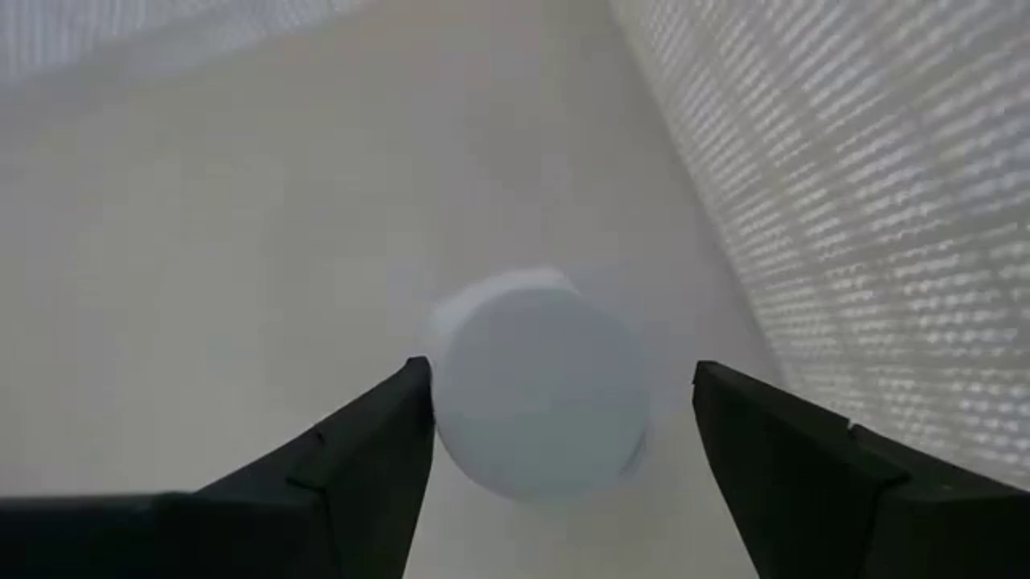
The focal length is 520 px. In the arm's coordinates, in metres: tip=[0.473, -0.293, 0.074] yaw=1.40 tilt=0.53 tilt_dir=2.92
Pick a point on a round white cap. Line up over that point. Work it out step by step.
Round white cap: pixel (539, 407)
Where the gripper would land: (576, 381)
Error right in the image ≈ -0.008 m
Error up in the image ≈ -0.005 m
Image right, in the arm's axes = (cos(yaw), sin(yaw)) = (cos(1.40), sin(1.40)) = (0.170, 0.985)
Image up, in the arm's axes = (-sin(yaw), cos(yaw)) = (-0.985, 0.170)
Move = error right × image right + error up × image up = -0.008 × (0.170, 0.985) + (-0.005) × (-0.985, 0.170) = (0.004, -0.009) m
Target = tip + move = (0.473, -0.293) + (0.004, -0.009) = (0.477, -0.302) m
Length of the move = √(0.004² + (-0.009)²) = 0.010 m
Lined up before moving (within 0.02 m)? 0.010 < 0.02, so yes
